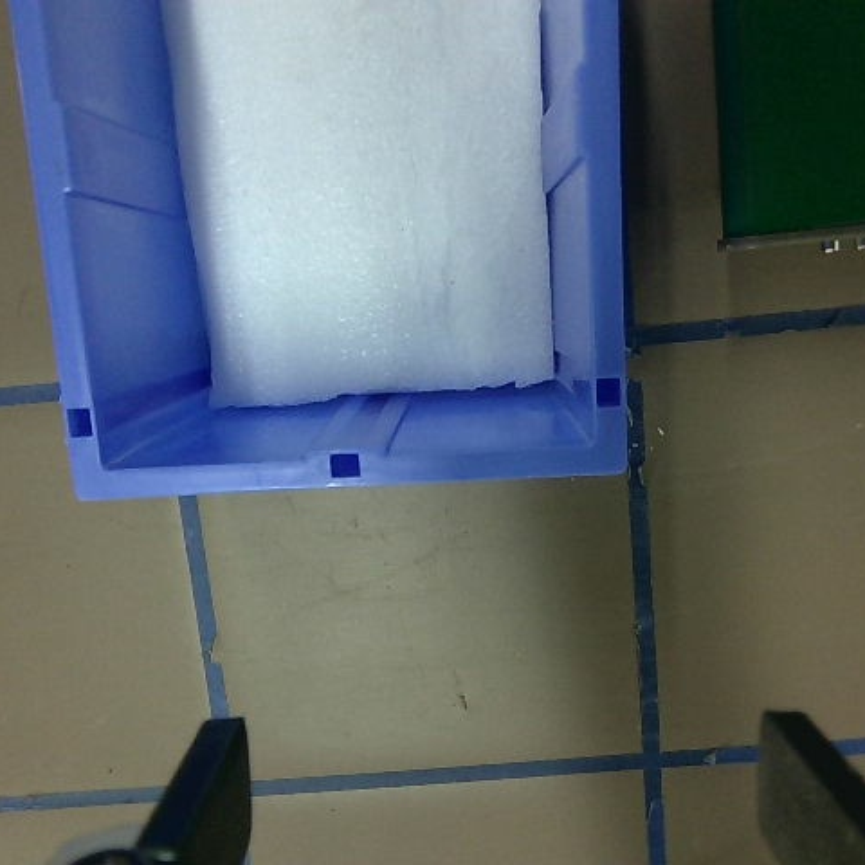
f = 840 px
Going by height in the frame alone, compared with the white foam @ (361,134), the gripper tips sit lower.
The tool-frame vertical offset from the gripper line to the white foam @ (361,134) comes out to 16.9 cm up.
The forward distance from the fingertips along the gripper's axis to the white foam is 24.0 cm.
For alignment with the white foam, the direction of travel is left.
